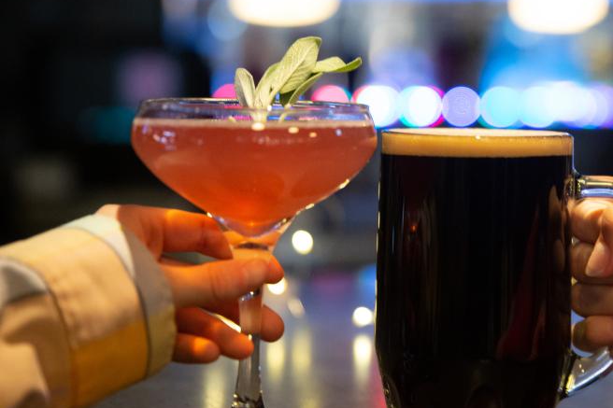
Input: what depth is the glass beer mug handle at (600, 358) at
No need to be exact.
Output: 80 cm
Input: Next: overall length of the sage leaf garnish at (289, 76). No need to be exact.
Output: 5 cm
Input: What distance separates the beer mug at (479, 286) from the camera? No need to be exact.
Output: 76 cm
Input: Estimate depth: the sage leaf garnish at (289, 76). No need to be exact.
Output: 76 cm
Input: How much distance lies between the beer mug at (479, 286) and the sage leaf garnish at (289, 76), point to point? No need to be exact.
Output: 12 cm
